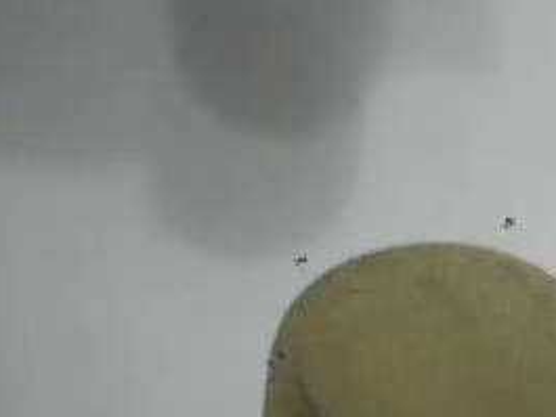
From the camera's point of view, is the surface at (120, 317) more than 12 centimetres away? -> yes
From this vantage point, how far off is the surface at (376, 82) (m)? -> 0.251 metres
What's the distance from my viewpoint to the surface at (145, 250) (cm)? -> 26.0 centimetres
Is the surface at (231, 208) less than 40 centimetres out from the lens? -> yes
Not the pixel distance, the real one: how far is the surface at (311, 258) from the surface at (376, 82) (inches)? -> 1.7 inches
